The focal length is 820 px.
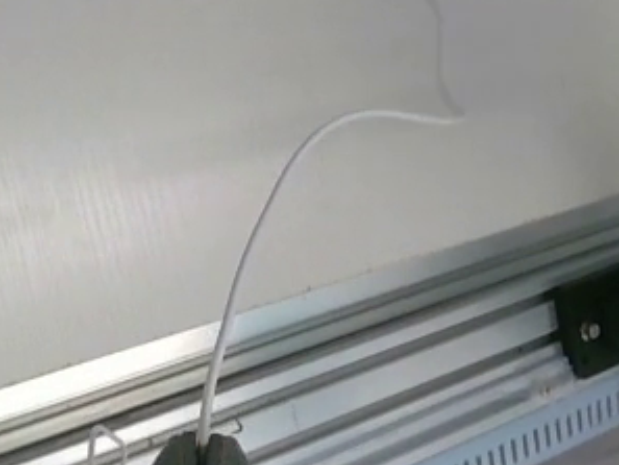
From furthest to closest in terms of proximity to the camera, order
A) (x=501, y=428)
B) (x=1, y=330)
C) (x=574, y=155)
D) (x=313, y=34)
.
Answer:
(x=574, y=155) → (x=501, y=428) → (x=313, y=34) → (x=1, y=330)

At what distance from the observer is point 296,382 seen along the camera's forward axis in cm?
48.6

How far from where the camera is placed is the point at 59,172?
1.362ft

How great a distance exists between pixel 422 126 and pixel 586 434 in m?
0.264

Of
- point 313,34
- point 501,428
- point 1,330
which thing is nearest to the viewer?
point 1,330

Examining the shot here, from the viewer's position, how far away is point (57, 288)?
41.1cm

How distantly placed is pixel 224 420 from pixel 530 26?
0.340 m

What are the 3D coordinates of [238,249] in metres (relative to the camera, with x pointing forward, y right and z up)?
(0.469, -0.041, -0.010)

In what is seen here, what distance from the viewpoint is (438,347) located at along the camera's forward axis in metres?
0.545

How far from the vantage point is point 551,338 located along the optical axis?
23.59 inches

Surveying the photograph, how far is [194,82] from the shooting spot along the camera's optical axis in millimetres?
459

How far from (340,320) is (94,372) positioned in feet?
0.524

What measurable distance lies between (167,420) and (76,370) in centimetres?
6.1

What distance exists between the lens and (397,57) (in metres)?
0.533

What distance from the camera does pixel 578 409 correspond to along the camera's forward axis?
2.004 feet

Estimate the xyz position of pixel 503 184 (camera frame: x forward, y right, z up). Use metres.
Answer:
(0.578, 0.129, 0.030)

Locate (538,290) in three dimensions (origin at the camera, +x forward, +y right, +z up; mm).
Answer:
(594, 159, -42)

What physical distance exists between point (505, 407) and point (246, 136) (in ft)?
0.866

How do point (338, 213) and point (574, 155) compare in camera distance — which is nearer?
point (338, 213)

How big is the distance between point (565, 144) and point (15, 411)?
418 millimetres

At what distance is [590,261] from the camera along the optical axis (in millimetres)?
625

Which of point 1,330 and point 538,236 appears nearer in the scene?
point 1,330

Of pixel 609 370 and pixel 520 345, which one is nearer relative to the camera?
pixel 520 345
